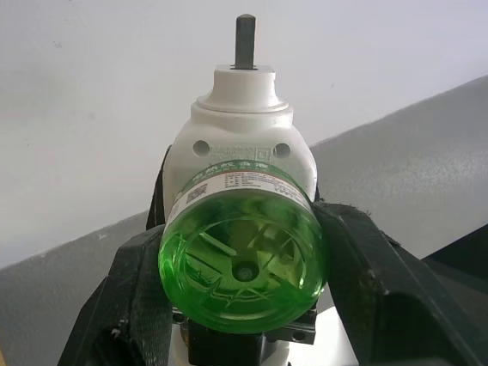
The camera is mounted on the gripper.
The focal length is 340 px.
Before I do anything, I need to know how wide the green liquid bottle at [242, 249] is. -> 4.0 cm
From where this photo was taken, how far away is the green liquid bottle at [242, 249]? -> 8.6 cm
